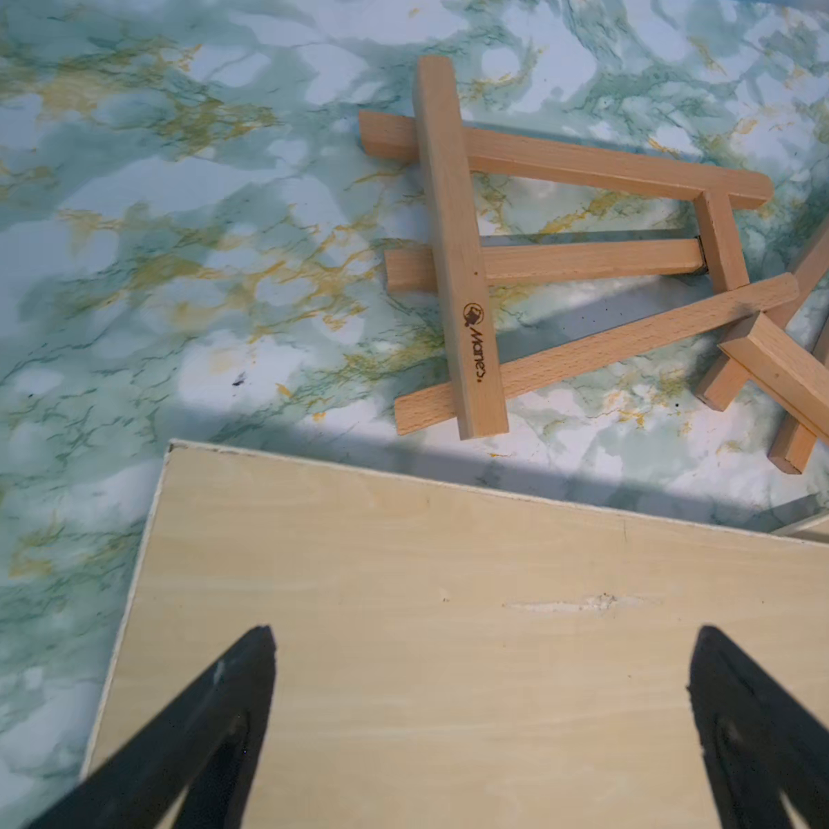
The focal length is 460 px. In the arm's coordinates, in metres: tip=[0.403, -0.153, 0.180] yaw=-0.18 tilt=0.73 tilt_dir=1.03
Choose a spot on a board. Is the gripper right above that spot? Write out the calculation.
Board: pixel (484, 626)
Spot straight below the gripper: (383, 559)
Offset right in the picture ≈ 0.054 m
Offset up in the picture ≈ -0.034 m
Picture right, in the arm's axes = (cos(yaw), sin(yaw)) = (cos(-0.18), sin(-0.18)) = (0.984, -0.179)
Picture up, in the arm's axes = (-sin(yaw), cos(yaw)) = (0.179, 0.984)
Move = offset right * picture right + offset up * picture up = 0.054 * (0.984, -0.179) + (-0.034) * (0.179, 0.984) = (0.047, -0.043) m
New position = tip + move = (0.403, -0.153) + (0.047, -0.043) = (0.450, -0.196) m
Distance to move = sqrt(0.047^2 + (-0.043)^2) = 0.064 m
Lined up (within 0.02 m)? 0.064 >= 0.02, so no
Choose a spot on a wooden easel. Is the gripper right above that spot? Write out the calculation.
Wooden easel: pixel (434, 139)
Spot straight below the gripper: (383, 559)
Offset right in the picture ≈ 0.013 m
Offset up in the picture ≈ 0.200 m
Picture right, in the arm's axes = (cos(yaw), sin(yaw)) = (cos(-0.18), sin(-0.18)) = (0.984, -0.179)
Picture up, in the arm's axes = (-sin(yaw), cos(yaw)) = (0.179, 0.984)
Move = offset right * picture right + offset up * picture up = 0.013 * (0.984, -0.179) + 0.200 * (0.179, 0.984) = (0.049, 0.194) m
New position = tip + move = (0.403, -0.153) + (0.049, 0.194) = (0.452, 0.041) m
Distance to move = sqrt(0.049^2 + 0.194^2) = 0.200 m
Lined up (within 0.02 m)? 0.200 >= 0.02, so no
